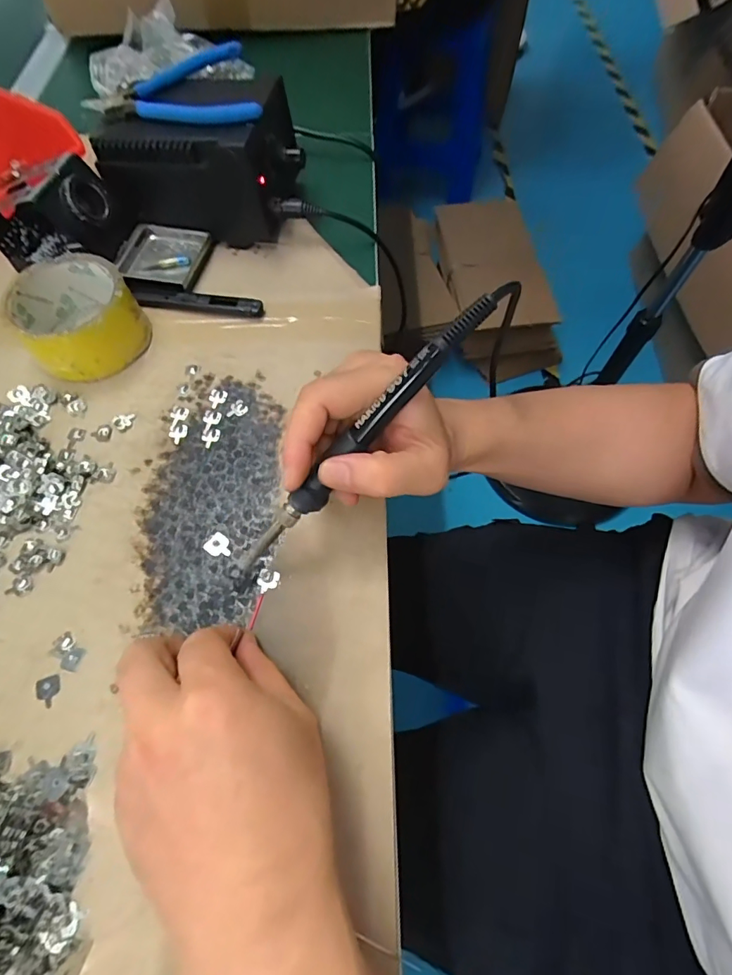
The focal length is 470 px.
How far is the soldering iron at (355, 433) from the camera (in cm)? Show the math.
Edge pixels: (488, 294), (244, 573)
Actual size parallel to the image plane ≈ 19.5 cm
Size in pixels = √((488 - 244)² + (573 - 294)²) = 371 px
Depth = focal length · actual size / size in pixels = 470 · 19.5 / 371 = 24.7 cm
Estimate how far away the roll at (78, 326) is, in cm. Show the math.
Edge pixels: (39, 263), (111, 376)
Actual size parallel to the image plane ≈ 10.4 cm
Size in pixels = √((111 - 39)² + (376 - 263)²) = 134 px
Depth = focal length · actual size / size in pixels = 470 · 10.4 / 134 = 36.5 cm
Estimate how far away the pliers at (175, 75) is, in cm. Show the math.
Edge pixels: (83, 105), (241, 50)
Actual size parallel to the image plane ≈ 13.8 cm
Size in pixels = √((241 - 83)² + (105 - 50)²) = 167 px
Depth = focal length · actual size / size in pixels = 470 · 13.8 / 167 = 38.8 cm
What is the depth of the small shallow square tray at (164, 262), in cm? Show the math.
Edge pixels: (122, 246), (206, 264)
Actual size parallel to the image plane ≈ 7.5 cm
Size in pixels = √((206 - 122)² + (264 - 246)²) = 86 px
Depth = focal length · actual size / size in pixels = 470 · 7.5 / 86 = 41.0 cm
